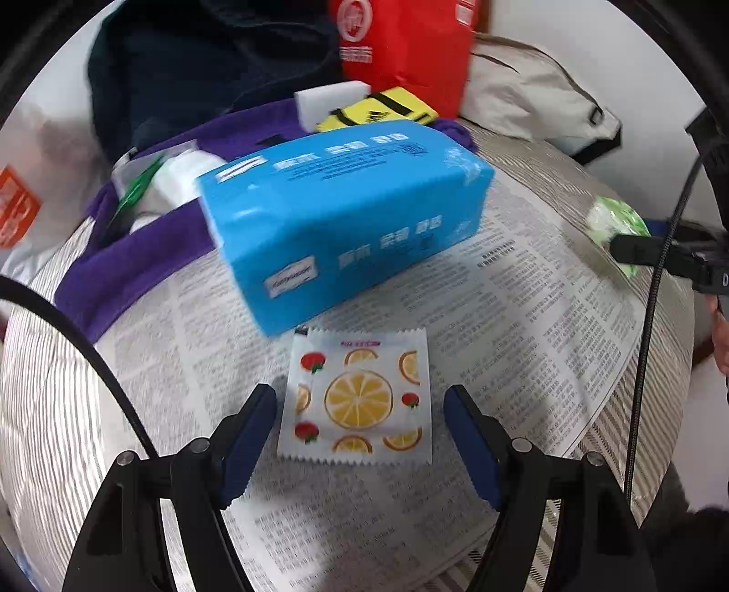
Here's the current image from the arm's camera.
Query: The spot at (x=417, y=267) and the spot at (x=505, y=104): which one is nearer to the camera? Reply in plain English.
Result: Of the spot at (x=417, y=267) and the spot at (x=505, y=104), the camera is closer to the spot at (x=417, y=267).
Query: Please give distance of the spot at (x=506, y=338) from the spot at (x=417, y=267). Reply in plain English.
Result: The 3D distance between the spot at (x=506, y=338) and the spot at (x=417, y=267) comes to 0.067 meters.
Query: Which sits closer to the camera, the spot at (x=560, y=127) or the spot at (x=506, y=338), in this frame? Reply in plain English.
Result: Looking at the spot at (x=560, y=127) and the spot at (x=506, y=338), what sits nearer the lens is the spot at (x=506, y=338).
Query: whats closer to the camera the spot at (x=500, y=94) or the spot at (x=540, y=365)
Reply in plain English.
Result: In the depth comparison of the spot at (x=500, y=94) and the spot at (x=540, y=365), the closer one is the spot at (x=540, y=365).
